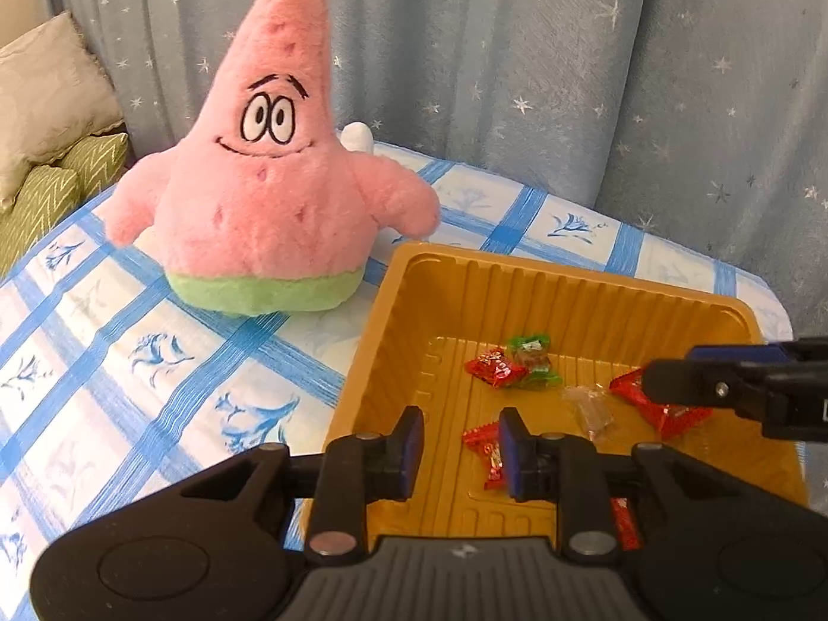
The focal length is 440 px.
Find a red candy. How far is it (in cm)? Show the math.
Position in the image: (493, 368)
Opposite edges: (478, 355), (514, 383)
Size in the image = √((514 - 478)² + (383 - 355)²) = 46 px
Real size ≈ 3.2 cm
Distance = focal length × real size / size in the image = 440 × 3.2 / 46 = 30.6 cm
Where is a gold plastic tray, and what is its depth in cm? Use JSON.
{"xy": [446, 303], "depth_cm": 31.7}
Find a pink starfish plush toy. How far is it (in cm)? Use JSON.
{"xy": [265, 215], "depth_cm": 23.7}
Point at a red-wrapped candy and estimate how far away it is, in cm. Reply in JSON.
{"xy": [671, 419], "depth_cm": 26.3}
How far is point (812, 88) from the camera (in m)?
0.307
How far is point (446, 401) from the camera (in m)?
0.294
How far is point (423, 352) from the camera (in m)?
0.312
